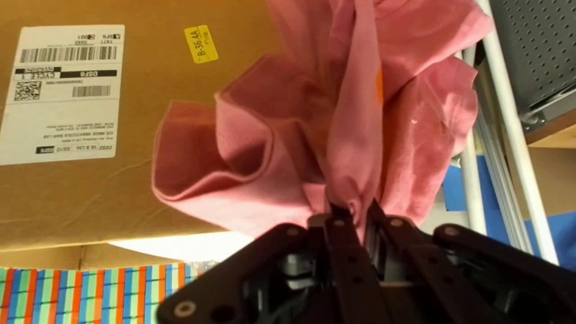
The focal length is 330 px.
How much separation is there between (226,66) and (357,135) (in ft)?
0.77

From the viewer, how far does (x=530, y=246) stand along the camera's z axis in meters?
1.06

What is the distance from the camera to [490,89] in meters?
1.01

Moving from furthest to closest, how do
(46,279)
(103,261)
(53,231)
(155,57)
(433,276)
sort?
(46,279), (103,261), (155,57), (53,231), (433,276)

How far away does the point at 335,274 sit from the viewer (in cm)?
9.1

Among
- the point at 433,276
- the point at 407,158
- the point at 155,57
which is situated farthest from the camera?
the point at 155,57

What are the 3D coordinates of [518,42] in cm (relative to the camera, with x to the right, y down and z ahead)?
(62.1, -33.0, 89.7)

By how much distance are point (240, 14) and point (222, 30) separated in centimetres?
3.3

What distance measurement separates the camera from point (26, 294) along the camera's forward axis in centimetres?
65.1

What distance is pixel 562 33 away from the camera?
0.78m

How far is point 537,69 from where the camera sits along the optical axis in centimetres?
85.2

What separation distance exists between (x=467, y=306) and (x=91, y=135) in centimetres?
32.6

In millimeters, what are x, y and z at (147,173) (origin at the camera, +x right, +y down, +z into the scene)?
(-127, 8, 296)

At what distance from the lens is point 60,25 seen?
13.60 inches

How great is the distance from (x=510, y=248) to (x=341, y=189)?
0.07 m

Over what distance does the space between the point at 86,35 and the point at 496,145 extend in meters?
1.20

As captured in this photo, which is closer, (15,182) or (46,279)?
(15,182)

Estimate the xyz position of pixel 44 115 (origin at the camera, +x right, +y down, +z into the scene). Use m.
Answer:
(-0.229, -0.045, 0.309)

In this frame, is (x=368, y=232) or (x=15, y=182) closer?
(x=368, y=232)

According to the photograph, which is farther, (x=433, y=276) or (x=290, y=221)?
(x=290, y=221)

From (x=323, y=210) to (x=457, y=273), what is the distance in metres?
0.08

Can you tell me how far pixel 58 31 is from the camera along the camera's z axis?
34.3cm

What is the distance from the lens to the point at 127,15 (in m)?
0.36
